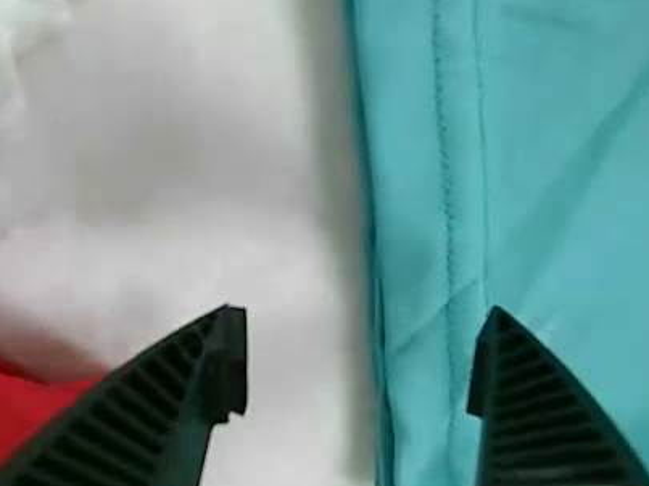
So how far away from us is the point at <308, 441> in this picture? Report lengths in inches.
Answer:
6.6 inches
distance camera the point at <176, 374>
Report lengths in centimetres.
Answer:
10.8 centimetres
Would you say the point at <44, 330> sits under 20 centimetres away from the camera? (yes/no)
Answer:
Yes
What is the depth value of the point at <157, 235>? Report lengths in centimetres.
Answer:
14.2 centimetres
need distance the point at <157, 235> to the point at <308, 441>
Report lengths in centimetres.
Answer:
6.1 centimetres
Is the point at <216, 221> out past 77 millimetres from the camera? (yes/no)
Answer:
Yes
